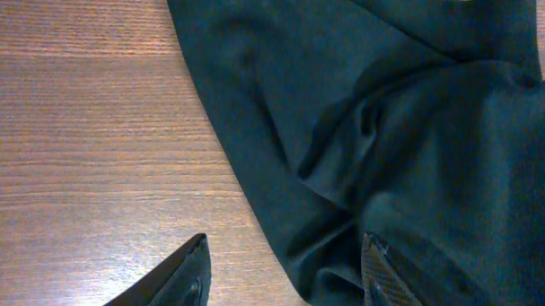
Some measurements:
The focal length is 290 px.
the black garment at (391, 121) left or right of hand = right
jaw tips to the black garment at (391, 121) forward along the approach axis (mm) = 131
